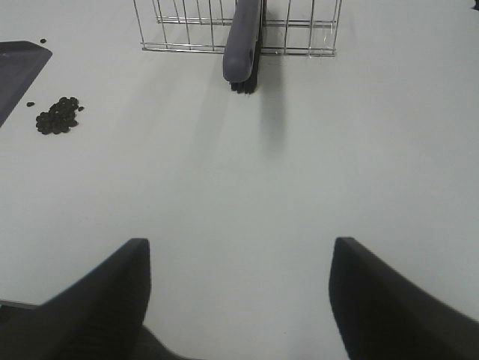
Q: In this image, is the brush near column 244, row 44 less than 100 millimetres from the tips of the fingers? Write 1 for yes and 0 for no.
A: 0
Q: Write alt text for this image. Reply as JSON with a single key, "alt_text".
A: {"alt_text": "A white tabletop seen between two dark gripper fingers, with a wire rack and a dark-handled brush at the far side and a small pile of dark pieces on the left."}
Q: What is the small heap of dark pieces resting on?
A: The heap is resting on the white table surface.
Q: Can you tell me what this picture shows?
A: It shows a pale table from a gripper's viewpoint, with a cluster of small dark pieces and part of a dark grey object on the left, and a metal wire rack with a long dark brush-like tool at the top.
